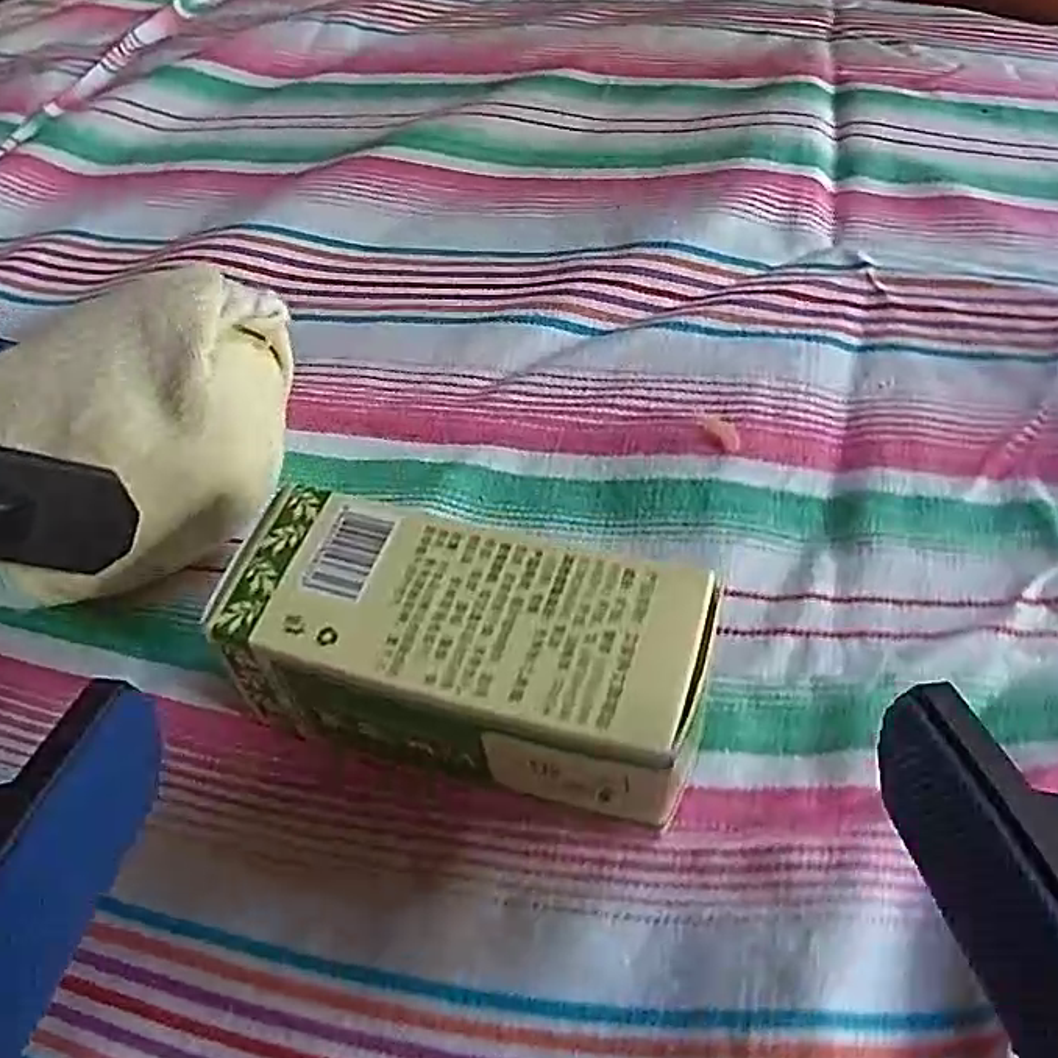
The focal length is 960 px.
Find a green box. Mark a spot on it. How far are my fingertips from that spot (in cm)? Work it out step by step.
Where the fingertips would meet: pixel (524, 680), depth ≈ 12.9 cm
Green box: pixel (540, 668), depth ≈ 12.4 cm
Ahead = object depth - fingertip depth = 12.4 - 12.9 = -0.5 cm
Right of the fingertips ≈ 0.2 cm
Down from the fingertips ≈ -0.3 cm
Straight-line distance = √(ahead² + right² + down²) = √((-0.5)² + 0.2² + (-0.3)²) = 0.6 cm
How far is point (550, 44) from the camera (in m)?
0.344
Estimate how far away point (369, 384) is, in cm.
21.8
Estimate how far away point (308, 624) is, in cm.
13.2
